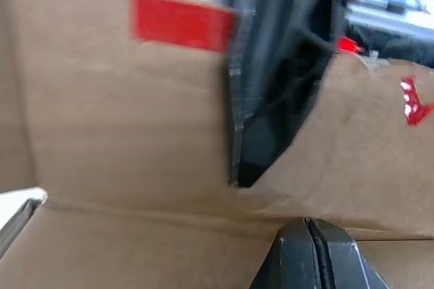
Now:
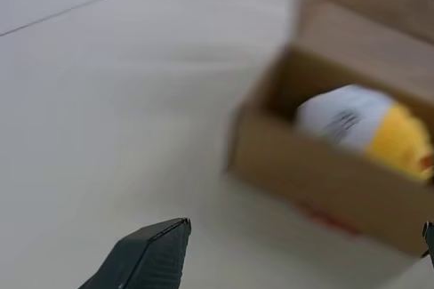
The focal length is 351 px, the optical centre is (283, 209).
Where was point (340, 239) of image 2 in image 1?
out of view
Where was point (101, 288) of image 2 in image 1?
on the gripper
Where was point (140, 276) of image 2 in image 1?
on the gripper
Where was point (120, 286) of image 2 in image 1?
on the gripper
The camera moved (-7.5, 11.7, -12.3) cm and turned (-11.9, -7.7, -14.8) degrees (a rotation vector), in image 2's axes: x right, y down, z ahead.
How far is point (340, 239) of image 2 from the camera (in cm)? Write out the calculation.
Match in image 1: out of view, so can't triangulate
Estimated depth ≈ 23.0 cm
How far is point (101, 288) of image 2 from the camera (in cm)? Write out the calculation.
Match in image 1: it moves with the camera, so can't triangulate
Estimated depth ≈ 6.2 cm
